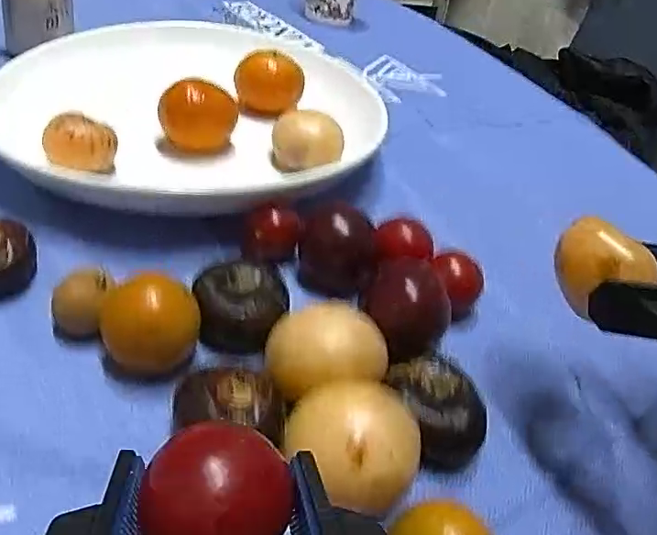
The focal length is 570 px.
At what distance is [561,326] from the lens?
11.14 inches

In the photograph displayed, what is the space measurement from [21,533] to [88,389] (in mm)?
64

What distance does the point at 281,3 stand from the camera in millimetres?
637

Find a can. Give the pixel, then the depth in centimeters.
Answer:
(37,4), 39.5 centimeters

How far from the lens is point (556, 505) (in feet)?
0.65

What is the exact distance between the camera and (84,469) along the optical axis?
171 mm

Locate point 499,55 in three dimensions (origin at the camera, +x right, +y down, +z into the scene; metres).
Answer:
(0.476, -0.566, 1.397)

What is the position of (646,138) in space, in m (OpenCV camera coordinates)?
(0.714, -0.294, 1.086)

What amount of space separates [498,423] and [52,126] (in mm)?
258

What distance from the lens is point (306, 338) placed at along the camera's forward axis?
200 millimetres

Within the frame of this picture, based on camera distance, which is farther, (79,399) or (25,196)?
(25,196)

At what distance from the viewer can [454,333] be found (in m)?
0.26

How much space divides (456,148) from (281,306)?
0.798ft

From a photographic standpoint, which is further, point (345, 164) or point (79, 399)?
point (345, 164)

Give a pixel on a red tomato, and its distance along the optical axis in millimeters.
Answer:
(215, 499), 94 millimeters

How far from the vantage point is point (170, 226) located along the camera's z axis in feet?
0.91

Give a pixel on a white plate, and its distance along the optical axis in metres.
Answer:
(124, 192), 0.238 metres

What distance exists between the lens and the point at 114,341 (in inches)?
7.55

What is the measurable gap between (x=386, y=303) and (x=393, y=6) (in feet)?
1.99

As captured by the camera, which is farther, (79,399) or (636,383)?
(636,383)
